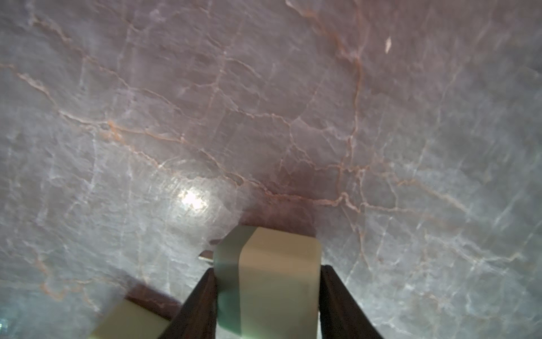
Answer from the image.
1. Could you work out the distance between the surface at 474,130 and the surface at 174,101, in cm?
15.2
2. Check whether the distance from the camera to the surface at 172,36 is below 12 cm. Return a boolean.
True
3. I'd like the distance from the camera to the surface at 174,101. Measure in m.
0.095
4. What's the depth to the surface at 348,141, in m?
0.097
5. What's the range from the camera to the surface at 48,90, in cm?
9.4
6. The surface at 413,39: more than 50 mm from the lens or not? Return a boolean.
True
